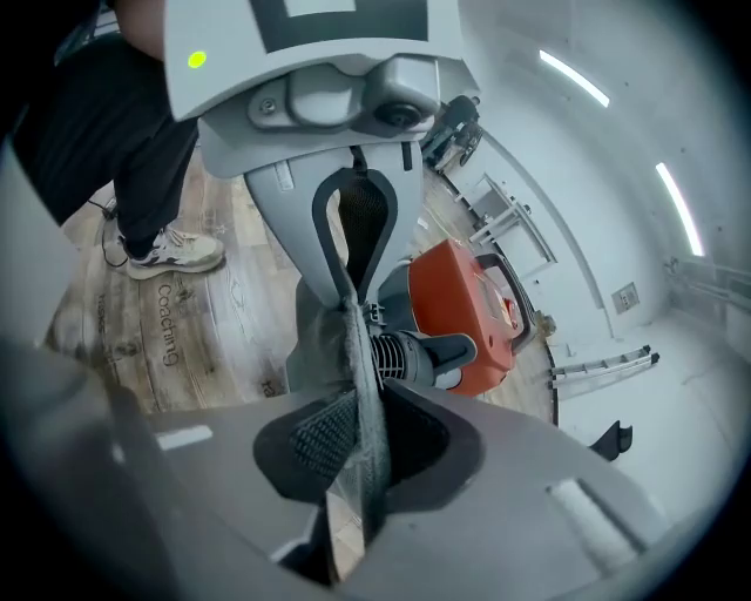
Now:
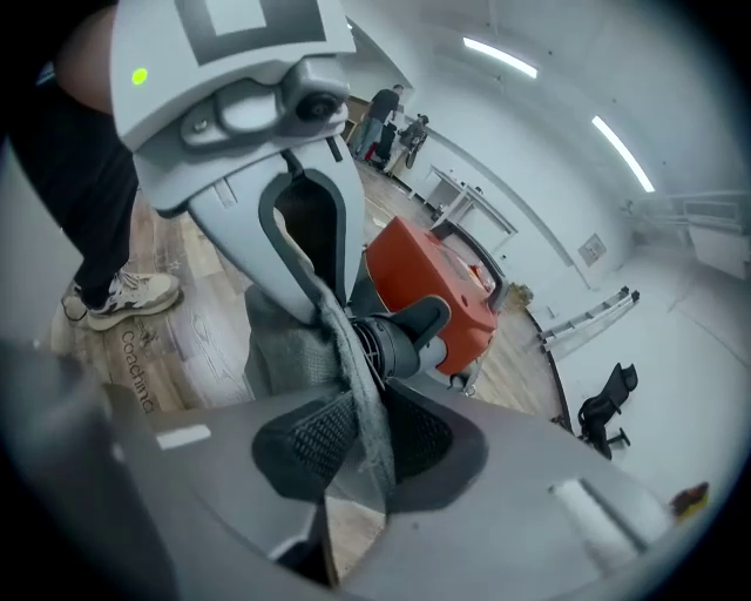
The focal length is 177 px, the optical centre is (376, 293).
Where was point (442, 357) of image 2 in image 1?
[456, 382]
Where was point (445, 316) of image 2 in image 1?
[470, 355]
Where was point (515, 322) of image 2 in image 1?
[531, 351]
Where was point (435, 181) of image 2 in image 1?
[485, 189]
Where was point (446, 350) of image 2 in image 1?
[461, 377]
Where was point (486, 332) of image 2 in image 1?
[501, 371]
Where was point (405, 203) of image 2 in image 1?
[450, 205]
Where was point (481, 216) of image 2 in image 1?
[524, 236]
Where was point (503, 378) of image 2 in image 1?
[504, 404]
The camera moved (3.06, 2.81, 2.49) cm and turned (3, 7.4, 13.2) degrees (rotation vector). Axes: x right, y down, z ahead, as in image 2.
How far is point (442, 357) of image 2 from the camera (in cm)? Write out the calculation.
Same point in image 1: (456, 382)
Lens distortion: too large to triangulate
Depth ≈ 17.3 cm
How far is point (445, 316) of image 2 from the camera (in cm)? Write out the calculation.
Same point in image 1: (470, 355)
Lens distortion: too large to triangulate
Depth ≈ 12.4 cm
